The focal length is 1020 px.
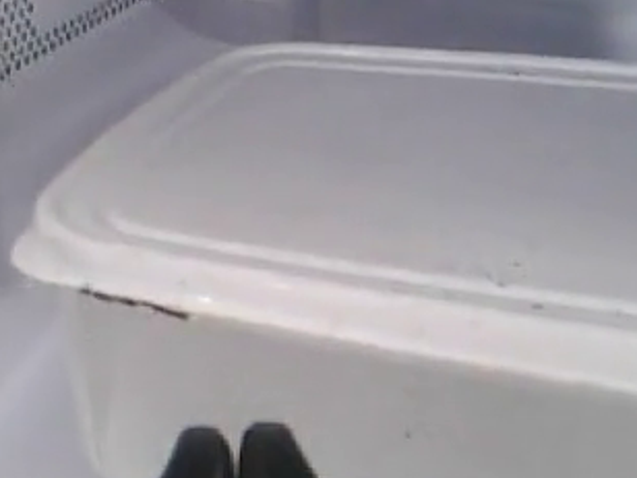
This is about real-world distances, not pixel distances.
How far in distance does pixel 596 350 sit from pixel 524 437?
0.77 inches

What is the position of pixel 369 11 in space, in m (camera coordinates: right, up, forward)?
(0.021, 0.097, 0.438)

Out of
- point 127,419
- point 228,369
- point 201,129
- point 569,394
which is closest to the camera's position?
point 569,394

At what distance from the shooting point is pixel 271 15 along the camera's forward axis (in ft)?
1.346

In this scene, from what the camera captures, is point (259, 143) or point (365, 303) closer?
point (365, 303)

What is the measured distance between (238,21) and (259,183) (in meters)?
0.206

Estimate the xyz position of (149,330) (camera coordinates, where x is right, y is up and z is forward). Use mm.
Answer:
(-31, -17, 185)

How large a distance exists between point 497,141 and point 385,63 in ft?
0.181

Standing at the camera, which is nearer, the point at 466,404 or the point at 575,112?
the point at 466,404

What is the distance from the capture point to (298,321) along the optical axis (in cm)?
17.2

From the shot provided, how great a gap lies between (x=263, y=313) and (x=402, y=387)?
2.6cm

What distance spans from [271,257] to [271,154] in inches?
1.74

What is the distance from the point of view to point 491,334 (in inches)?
6.63

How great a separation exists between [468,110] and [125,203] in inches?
3.55

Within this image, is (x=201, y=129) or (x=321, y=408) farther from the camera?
(x=201, y=129)

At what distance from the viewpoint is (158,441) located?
20.8 cm

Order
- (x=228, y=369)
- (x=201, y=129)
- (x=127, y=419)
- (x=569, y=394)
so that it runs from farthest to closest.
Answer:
1. (x=201, y=129)
2. (x=127, y=419)
3. (x=228, y=369)
4. (x=569, y=394)

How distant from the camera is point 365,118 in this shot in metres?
0.241

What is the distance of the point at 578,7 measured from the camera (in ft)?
1.383

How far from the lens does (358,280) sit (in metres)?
0.179

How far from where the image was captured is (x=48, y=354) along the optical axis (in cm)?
26.7

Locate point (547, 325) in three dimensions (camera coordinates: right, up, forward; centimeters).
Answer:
(3.7, -1.4, 16.9)

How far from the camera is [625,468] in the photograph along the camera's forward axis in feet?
0.558
